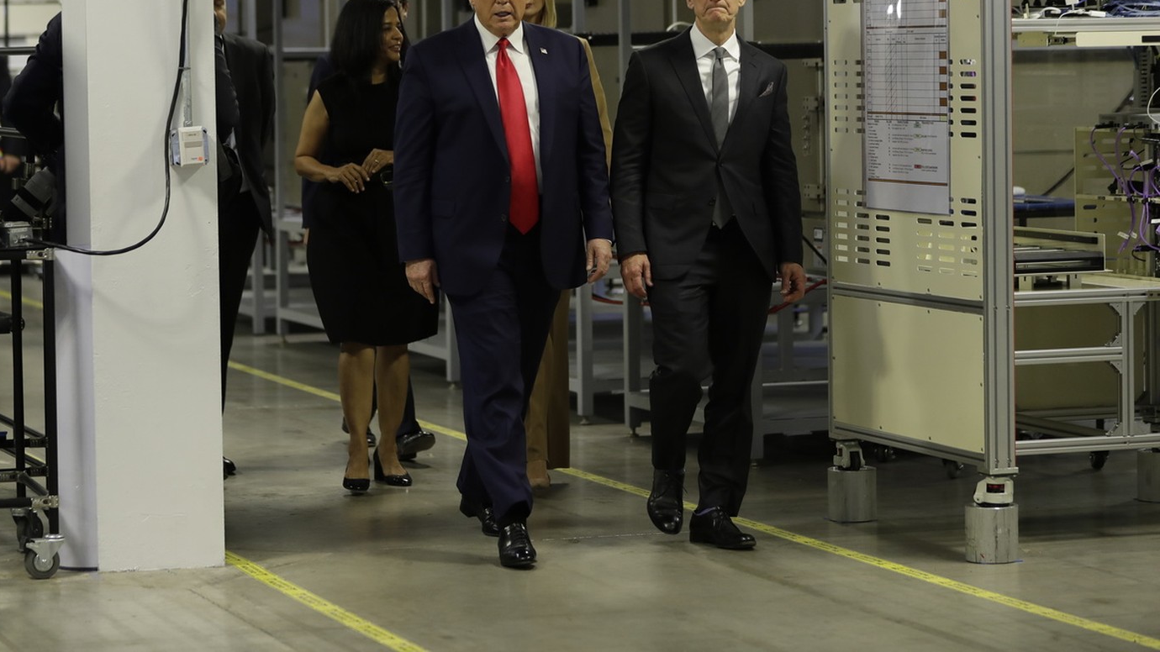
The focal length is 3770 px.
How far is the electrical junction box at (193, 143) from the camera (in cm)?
979.8
